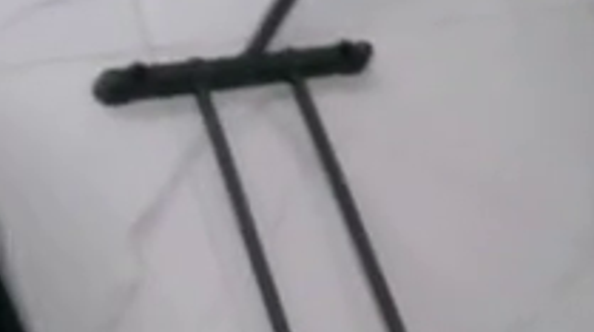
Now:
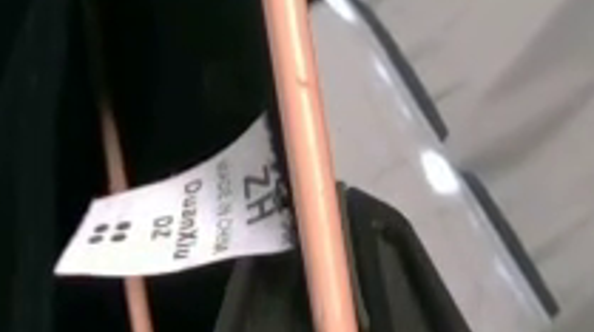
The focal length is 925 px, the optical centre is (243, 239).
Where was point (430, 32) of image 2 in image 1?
out of view
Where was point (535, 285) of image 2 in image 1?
out of view
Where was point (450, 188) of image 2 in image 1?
out of view
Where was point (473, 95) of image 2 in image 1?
out of view
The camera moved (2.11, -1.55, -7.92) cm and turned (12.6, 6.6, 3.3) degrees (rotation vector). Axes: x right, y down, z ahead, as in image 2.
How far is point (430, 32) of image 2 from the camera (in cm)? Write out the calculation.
Same point in image 1: out of view, so can't triangulate
Estimated depth: about 181.1 cm
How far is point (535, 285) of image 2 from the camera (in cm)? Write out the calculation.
Same point in image 1: out of view, so can't triangulate
Estimated depth: about 167.3 cm
